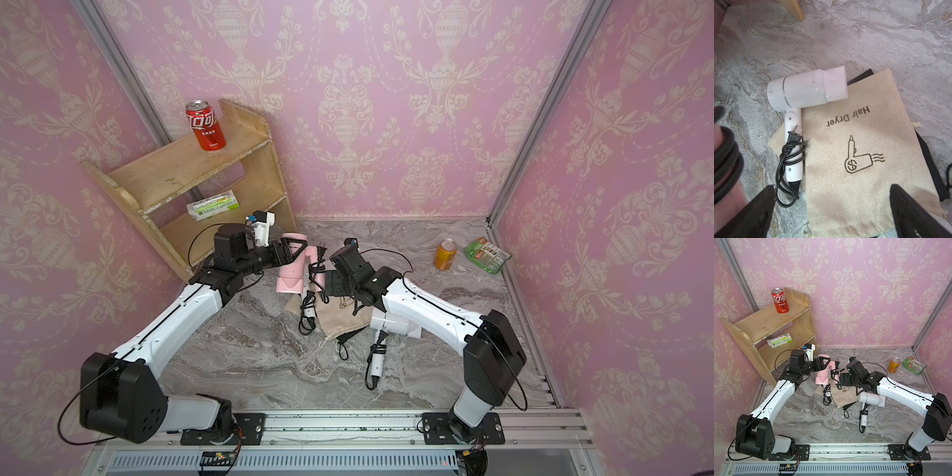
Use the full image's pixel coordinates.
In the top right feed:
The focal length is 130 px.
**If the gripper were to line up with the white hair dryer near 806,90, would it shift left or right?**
Easy: left.

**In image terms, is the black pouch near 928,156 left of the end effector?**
no

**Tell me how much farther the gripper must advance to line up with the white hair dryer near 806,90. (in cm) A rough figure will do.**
I'd say 18 cm.

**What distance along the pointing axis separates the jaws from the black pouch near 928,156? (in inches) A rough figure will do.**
Roughly 4 in ahead of the tips.

